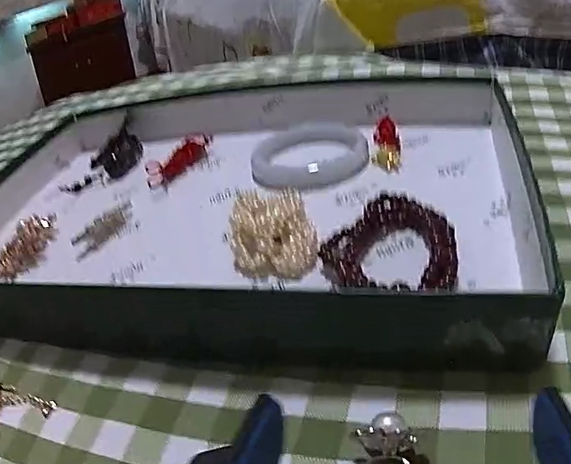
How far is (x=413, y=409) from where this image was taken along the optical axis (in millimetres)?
146

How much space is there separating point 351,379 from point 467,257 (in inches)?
3.07

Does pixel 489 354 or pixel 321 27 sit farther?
pixel 321 27

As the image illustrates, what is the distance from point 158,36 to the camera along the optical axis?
6.273 feet

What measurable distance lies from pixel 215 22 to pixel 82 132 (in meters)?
0.669

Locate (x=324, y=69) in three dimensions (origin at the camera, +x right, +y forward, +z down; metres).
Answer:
(0.031, 0.444, -0.151)

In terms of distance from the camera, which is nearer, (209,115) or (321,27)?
(209,115)

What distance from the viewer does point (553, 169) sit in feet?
0.827

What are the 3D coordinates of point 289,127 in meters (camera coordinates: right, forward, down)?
(0.001, 0.343, -0.073)

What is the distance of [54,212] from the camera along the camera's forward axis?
1.041 feet

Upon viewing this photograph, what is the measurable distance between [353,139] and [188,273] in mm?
134

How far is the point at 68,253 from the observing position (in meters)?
0.267

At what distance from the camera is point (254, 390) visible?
0.541 feet

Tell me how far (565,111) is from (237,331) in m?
0.300

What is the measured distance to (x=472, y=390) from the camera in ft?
0.480

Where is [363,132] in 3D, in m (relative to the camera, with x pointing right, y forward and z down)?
(0.049, 0.320, -0.065)

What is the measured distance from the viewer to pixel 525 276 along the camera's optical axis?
0.573 ft

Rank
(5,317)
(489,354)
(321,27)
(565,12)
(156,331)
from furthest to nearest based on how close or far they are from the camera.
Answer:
(565,12), (321,27), (5,317), (156,331), (489,354)

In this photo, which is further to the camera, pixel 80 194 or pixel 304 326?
pixel 80 194

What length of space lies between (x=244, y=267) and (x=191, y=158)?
0.132 meters

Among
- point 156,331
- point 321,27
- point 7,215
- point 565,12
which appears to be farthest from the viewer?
point 565,12

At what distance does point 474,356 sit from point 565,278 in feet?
0.219

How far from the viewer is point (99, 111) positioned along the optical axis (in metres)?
0.386
